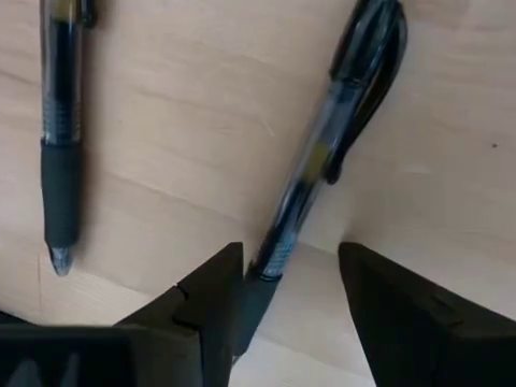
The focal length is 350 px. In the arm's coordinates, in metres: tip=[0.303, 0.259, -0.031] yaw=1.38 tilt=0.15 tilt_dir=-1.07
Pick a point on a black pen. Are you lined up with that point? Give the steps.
Black pen: pixel (68, 15)
Where the gripper would land: (293, 254)
Offset right in the picture ≈ -0.062 m
Offset up in the picture ≈ 0.066 m
Picture right, in the arm's axes = (cos(yaw), sin(yaw)) = (cos(1.38), sin(1.38)) = (0.190, 0.982)
Picture up, in the arm's axes = (-sin(yaw), cos(yaw)) = (-0.982, 0.190)
Move = offset right * picture right + offset up * picture up = -0.062 * (0.190, 0.982) + 0.066 * (-0.982, 0.190) = (-0.077, -0.048) m
New position = tip + move = (0.303, 0.259) + (-0.077, -0.048) = (0.226, 0.211) m
Length of the move = sqrt((-0.077)^2 + (-0.048)^2) = 0.091 m
Lined up (within 0.02 m)? 0.091 >= 0.02, so no
